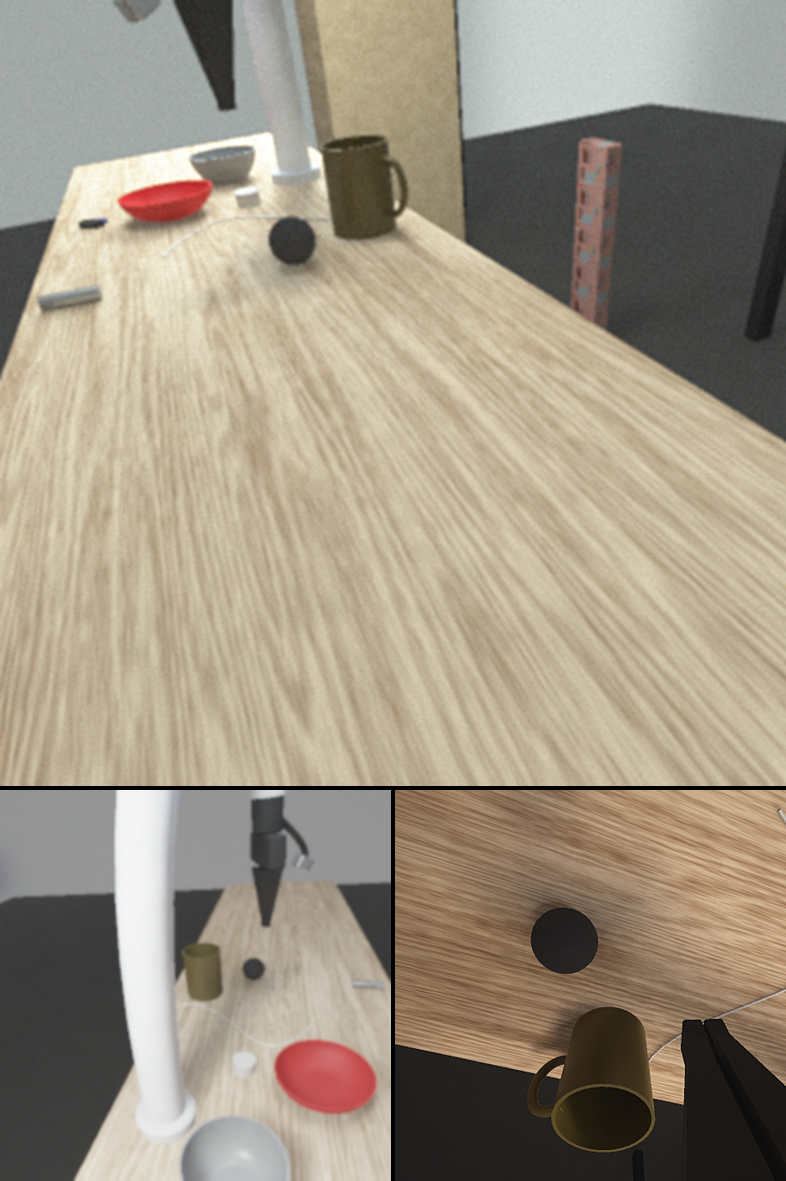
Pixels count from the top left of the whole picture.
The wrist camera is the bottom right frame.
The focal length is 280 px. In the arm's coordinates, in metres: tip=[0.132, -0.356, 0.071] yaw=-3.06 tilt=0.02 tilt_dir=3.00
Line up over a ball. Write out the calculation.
Ball: at (563, 940)
Going straight down, the gripper lands at: (658, 926)
Gap right in the picture ≈ -0.079 m
Gap up in the picture ≈ 0.007 m (measured in the arm's xy plane; from this camera angle, the point appears below the landing spot)
Picture right, in the arm's axes = (cos(yaw), sin(yaw)) = (cos(-3.06), sin(-3.06)) = (-0.997, -0.082)
Picture up, in the arm's axes = (-sin(yaw), cos(yaw)) = (0.082, -0.997)
Move = gap right × picture right + gap up × picture up = -0.079 × (-0.997, -0.082) + 0.007 × (0.082, -0.997) = (0.079, -0.001) m
New position = tip + move = (0.132, -0.356) + (0.079, -0.001) = (0.211, -0.357) m
Distance to move = √(0.079² + (-0.001)²) = 0.079 m
Lined up before the move (within 0.02 m)? 0.079 ≥ 0.02, so no
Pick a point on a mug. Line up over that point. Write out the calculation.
Mug: at (596, 1063)
Going straight down, the gripper lands at: (658, 926)
Gap right in the picture ≈ -0.060 m
Gap up in the picture ≈ -0.088 m
Picture right, in the arm's axes = (cos(yaw), sin(yaw)) = (cos(-3.06), sin(-3.06)) = (-0.997, -0.082)
Picture up, in the arm's axes = (-sin(yaw), cos(yaw)) = (0.082, -0.997)
Move = gap right × picture right + gap up × picture up = -0.060 × (-0.997, -0.082) + (-0.088) × (0.082, -0.997) = (0.053, 0.093) m
New position = tip + move = (0.132, -0.356) + (0.053, 0.093) = (0.185, -0.263) m
Distance to move = √(0.053² + 0.093²) = 0.107 m
Lined up before the move (within 0.02 m)? 0.107 ≥ 0.02, so no
